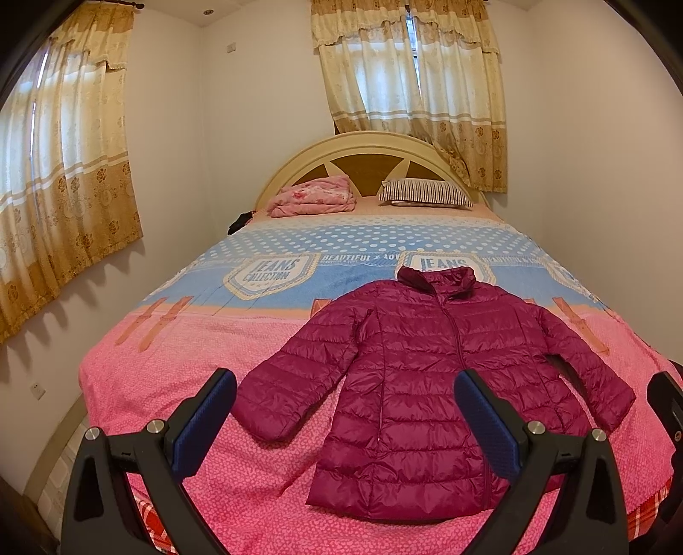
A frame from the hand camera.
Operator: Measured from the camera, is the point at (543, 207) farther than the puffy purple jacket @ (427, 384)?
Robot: yes
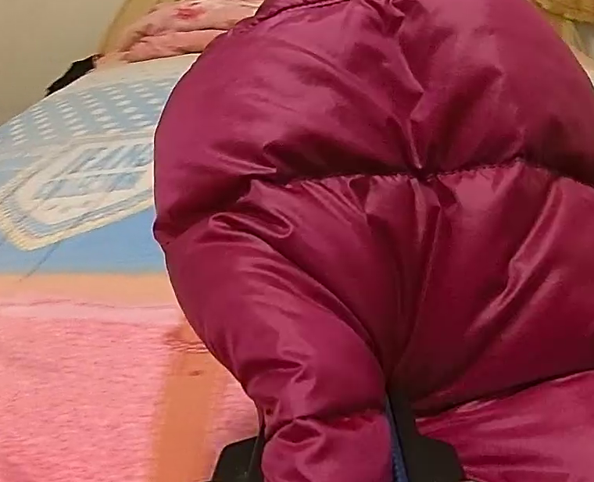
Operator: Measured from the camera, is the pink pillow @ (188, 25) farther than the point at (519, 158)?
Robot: yes
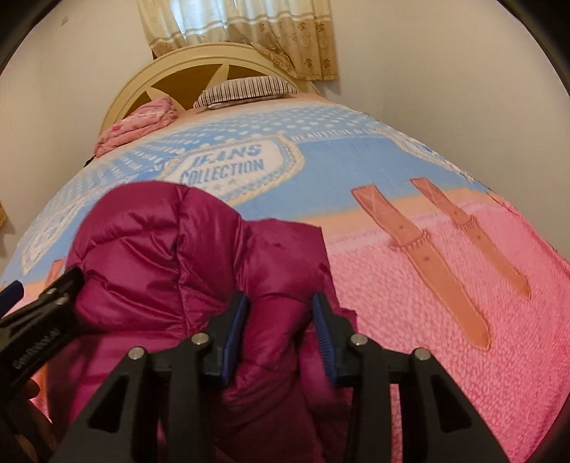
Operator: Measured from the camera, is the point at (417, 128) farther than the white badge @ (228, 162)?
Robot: yes
